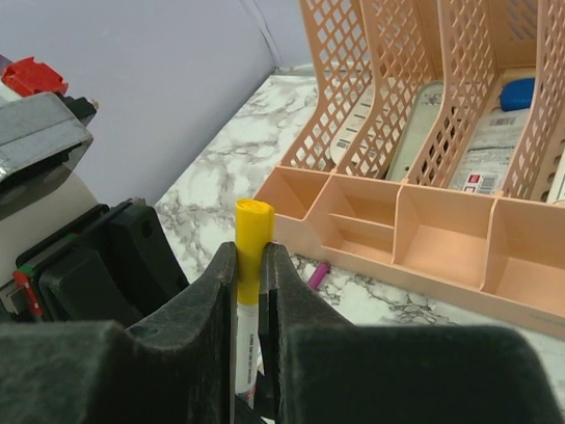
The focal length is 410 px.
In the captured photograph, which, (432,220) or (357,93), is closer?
(432,220)

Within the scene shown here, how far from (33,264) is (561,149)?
470mm

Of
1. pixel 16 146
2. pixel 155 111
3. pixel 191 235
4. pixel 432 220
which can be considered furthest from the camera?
pixel 155 111

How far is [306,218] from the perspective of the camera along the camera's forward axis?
408mm

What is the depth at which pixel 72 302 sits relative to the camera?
150mm

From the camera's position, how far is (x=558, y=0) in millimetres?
356

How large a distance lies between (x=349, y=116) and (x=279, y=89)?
25.7 centimetres

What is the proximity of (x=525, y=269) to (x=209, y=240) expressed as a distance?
1.301 ft

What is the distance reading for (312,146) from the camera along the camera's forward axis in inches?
20.44

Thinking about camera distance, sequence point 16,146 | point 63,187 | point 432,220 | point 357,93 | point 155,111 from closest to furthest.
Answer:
1. point 16,146
2. point 63,187
3. point 432,220
4. point 357,93
5. point 155,111

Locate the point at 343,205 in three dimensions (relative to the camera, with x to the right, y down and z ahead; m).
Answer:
(0.066, -0.008, 0.451)

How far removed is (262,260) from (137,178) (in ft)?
2.16

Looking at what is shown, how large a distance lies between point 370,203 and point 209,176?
1.160 feet

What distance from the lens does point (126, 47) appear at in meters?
0.66

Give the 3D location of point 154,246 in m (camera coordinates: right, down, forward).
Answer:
(-0.060, 0.016, 0.189)

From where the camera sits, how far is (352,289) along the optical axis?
439 mm

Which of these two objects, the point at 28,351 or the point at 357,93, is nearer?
the point at 28,351

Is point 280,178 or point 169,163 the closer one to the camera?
point 280,178

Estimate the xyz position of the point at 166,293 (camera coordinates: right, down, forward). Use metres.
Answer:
(-0.054, 0.038, 0.188)

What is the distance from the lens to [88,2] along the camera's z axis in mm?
603

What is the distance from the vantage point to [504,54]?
488mm

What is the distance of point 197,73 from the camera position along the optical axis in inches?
29.68

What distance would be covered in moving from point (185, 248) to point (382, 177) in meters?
0.31
